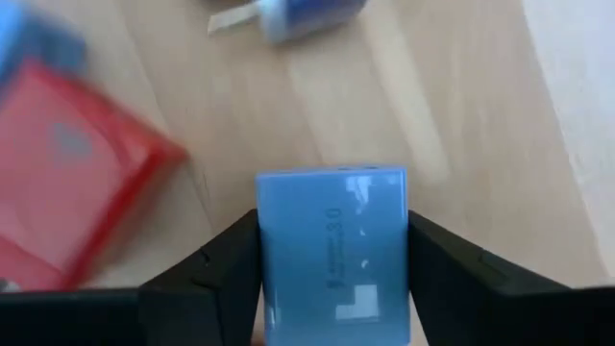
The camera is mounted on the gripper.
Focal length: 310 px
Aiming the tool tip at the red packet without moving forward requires 0.072 m left and 0.029 m up.
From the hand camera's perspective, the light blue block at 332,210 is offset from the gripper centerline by 0.015 m up.
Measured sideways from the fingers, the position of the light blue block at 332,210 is 0.004 m left.
